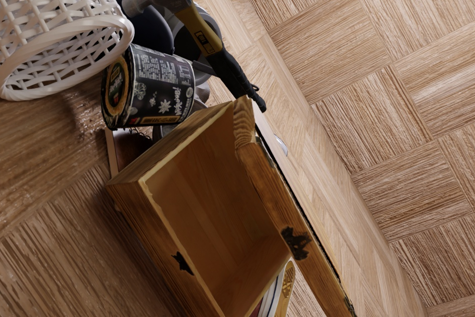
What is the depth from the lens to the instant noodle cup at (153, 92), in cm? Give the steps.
Edges: (101, 85), (195, 85)
Real size parallel to the image plane ≈ 14.4 cm
Apparent size = 195 − 101 = 94 px
Focal length ≈ 460 px
Distance = focal length × real size ÷ apparent size = 460 × 14.4 ÷ 94 = 70.5 cm
